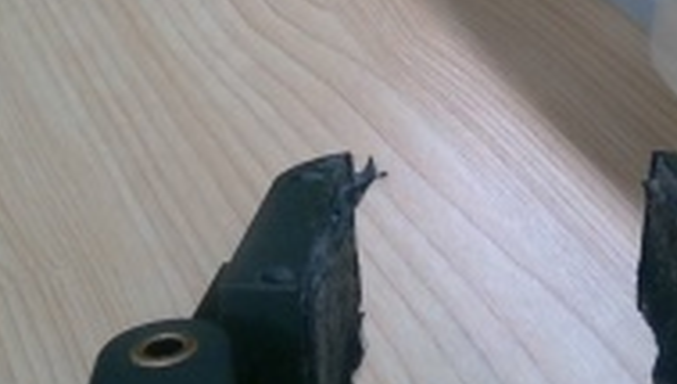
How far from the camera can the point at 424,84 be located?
8.53 inches

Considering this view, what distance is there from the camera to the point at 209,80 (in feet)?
0.773

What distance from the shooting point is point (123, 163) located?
22.6 centimetres

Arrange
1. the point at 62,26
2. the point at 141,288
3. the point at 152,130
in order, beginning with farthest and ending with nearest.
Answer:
the point at 62,26 → the point at 152,130 → the point at 141,288

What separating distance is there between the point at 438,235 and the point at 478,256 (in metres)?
0.012

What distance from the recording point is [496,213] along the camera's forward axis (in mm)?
189

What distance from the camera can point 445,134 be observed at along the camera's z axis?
20.6 centimetres

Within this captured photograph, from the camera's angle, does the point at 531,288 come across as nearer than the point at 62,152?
Yes

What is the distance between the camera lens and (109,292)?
204 mm

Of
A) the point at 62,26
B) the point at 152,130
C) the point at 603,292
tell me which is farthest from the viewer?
the point at 62,26

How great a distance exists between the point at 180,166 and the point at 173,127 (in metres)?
0.015

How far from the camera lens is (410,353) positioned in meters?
0.176

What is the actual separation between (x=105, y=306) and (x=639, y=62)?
0.153 m

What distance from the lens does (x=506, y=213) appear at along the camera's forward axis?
0.189 metres

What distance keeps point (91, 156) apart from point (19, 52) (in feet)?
0.185

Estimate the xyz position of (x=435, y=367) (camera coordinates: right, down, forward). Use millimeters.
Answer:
(22, 39, 173)

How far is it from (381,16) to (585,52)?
62 millimetres

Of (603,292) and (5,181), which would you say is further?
(5,181)

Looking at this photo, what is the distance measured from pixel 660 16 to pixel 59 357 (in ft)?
0.527

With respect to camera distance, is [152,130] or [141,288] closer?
[141,288]

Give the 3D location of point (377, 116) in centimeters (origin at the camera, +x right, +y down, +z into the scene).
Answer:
(1.1, -2.1, 21.4)

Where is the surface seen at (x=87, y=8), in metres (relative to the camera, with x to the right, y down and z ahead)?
(-0.081, -0.060, 0.266)

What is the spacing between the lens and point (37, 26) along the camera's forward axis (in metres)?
0.266
